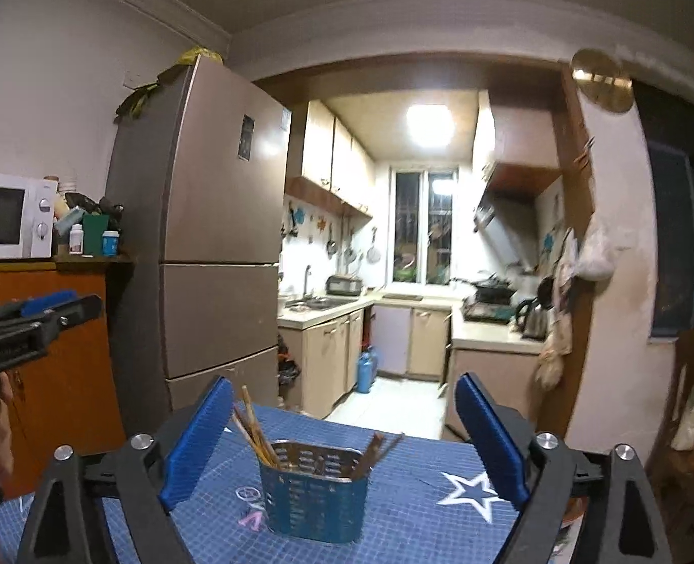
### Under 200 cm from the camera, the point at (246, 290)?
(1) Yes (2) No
1

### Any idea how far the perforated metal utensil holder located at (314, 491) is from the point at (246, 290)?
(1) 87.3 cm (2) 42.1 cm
1

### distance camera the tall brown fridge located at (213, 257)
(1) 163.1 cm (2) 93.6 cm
2

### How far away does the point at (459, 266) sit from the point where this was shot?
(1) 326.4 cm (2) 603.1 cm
1

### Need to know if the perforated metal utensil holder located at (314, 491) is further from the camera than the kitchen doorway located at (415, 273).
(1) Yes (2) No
2

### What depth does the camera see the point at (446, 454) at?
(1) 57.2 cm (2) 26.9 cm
1

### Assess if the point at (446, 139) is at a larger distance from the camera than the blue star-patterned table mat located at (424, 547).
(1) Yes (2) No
1

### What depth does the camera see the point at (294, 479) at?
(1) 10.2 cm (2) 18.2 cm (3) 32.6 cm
3

